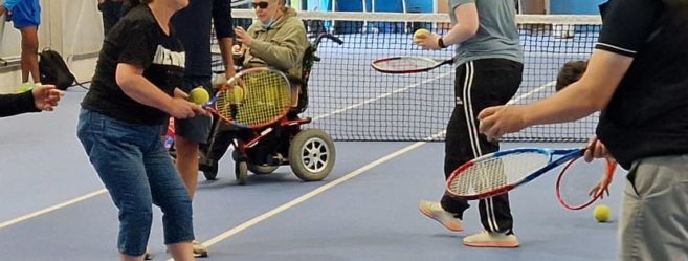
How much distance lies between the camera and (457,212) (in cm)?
802

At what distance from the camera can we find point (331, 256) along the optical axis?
7.47m

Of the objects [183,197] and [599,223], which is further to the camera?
[599,223]

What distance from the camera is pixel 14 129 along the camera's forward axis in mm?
13353

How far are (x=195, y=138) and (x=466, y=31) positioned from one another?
50.2 inches

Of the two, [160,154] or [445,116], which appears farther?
[445,116]

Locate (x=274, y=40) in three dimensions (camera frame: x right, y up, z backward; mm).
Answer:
(-401, 522, -9581)

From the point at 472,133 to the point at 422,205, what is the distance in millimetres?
689

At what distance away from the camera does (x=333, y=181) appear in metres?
9.93

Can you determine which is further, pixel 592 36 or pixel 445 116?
pixel 592 36

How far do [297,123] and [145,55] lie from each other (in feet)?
13.4

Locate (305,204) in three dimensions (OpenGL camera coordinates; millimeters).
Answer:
(-212, -407, -9056)

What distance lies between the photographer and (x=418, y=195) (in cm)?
932

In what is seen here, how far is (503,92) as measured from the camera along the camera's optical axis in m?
7.45

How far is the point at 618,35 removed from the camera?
3977mm

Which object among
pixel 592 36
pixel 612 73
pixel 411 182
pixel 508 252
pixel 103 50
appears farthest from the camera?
pixel 592 36

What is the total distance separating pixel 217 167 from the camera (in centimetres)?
992

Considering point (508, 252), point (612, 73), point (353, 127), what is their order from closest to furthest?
point (612, 73) < point (508, 252) < point (353, 127)

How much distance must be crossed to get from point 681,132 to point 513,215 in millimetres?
4588

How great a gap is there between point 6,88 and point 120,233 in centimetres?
1072

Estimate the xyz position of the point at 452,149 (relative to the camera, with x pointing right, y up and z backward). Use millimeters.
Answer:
(497, -87, -7619)

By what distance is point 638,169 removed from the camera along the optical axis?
13.5 feet

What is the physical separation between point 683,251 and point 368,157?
6909 millimetres
